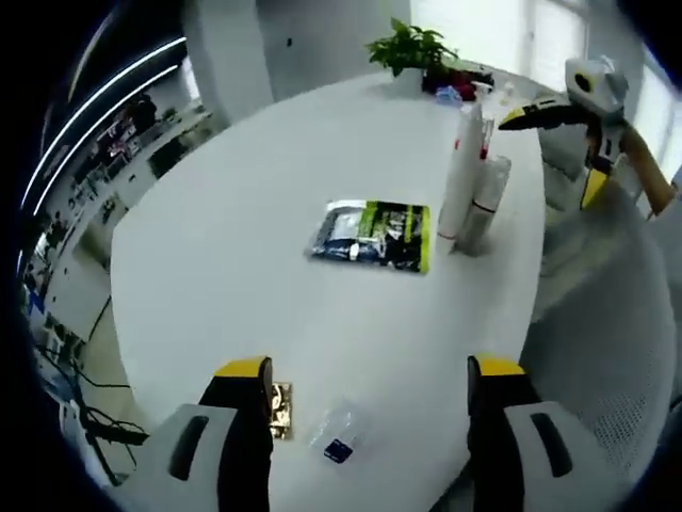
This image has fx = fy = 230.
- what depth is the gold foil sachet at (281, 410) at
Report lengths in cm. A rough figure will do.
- 18 cm
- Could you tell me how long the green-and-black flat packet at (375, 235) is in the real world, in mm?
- 152 mm
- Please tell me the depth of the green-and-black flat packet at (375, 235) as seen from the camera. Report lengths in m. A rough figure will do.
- 0.30 m
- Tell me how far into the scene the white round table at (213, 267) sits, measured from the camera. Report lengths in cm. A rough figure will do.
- 30 cm
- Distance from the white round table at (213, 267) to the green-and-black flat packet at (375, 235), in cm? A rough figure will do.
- 25 cm
